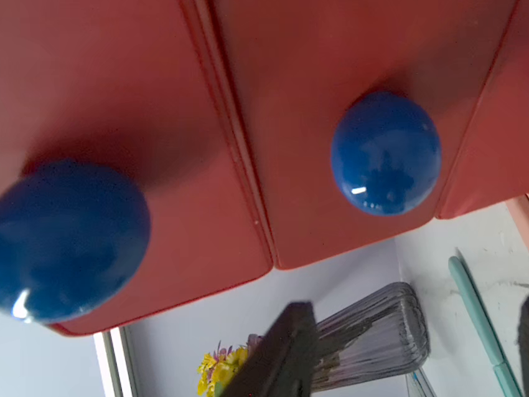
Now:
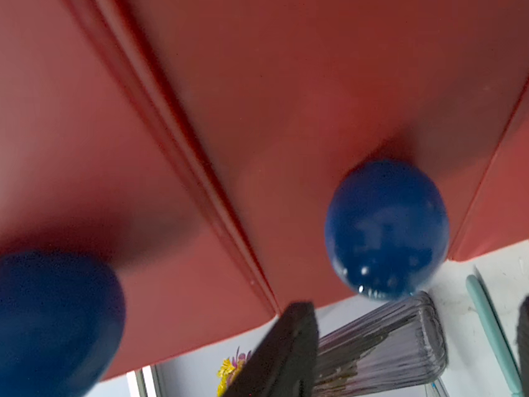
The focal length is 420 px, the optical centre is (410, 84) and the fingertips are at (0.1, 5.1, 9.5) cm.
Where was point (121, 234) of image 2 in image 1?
[147, 152]
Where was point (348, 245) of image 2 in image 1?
[353, 166]
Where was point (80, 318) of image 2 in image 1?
[112, 224]
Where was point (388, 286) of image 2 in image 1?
[387, 200]
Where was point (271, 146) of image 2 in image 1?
[285, 70]
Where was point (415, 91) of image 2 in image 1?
[413, 24]
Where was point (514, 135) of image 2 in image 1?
[498, 78]
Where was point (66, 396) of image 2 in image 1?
[98, 291]
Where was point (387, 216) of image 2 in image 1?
[388, 139]
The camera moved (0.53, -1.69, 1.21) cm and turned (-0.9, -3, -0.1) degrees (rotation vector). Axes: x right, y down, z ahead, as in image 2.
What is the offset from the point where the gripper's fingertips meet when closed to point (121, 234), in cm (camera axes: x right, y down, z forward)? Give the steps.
In image 1: (147, 152)
Lens distortion: small
Without the rotation = (147, 152) rotated by (0.9, 3, 0.1) degrees = (177, 143)
Parallax in y = 143 - 234 = -91 px
Pixels from centre = 143 - 84 = 59 px
Depth = (focal length * move down - pixels from centre * move ahead) / parallax = (420 * (-1.69) - 59 * 1.21) / (-91) = (-709.8 - 71.39) / (-91) = -781.19 / (-91) = 8.6 cm
Right of the camera ≈ -5.9 cm
Down from the camera ≈ 2.9 cm
Offset = (right, down, depth) - fingertips = (-5.9, 2.9, 8.6) - (0.1, 5.1, 9.5) = (-6.0, -2.2, -0.9) cm
Is that point where the fingertips would close? no
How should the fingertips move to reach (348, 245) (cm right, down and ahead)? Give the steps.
In image 1: (353, 166)
Lens distortion: small
Without the rotation = (353, 166) rotated by (0.9, 3, 0.1) degrees = (375, 159)
Parallax in y = 159 - 245 = -86 px
Pixels from centre = 159 - 84 = 75 px
Depth = (focal length * move down - pixels from centre * move ahead) / parallax = (420 * (-1.69) - 75 * 1.21) / (-86) = (-709.8 - 90.75) / (-86) = -800.55 / (-86) = 9.3 cm
Right of the camera ≈ -1.4 cm
Down from the camera ≈ 3.3 cm
Offset = (right, down, depth) - fingertips = (-1.4, 3.3, 9.3) - (0.1, 5.1, 9.5) = (-1.5, -1.8, -0.2) cm
Is that point where the fingertips would close? maybe
